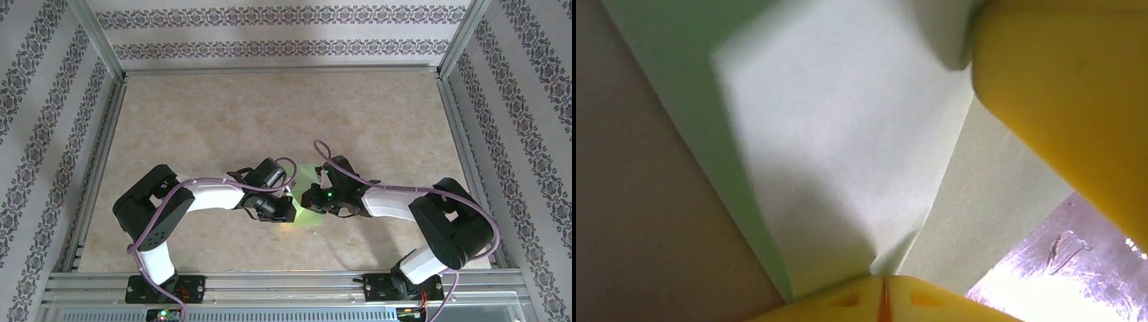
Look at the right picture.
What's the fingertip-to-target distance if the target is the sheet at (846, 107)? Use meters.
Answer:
0.042
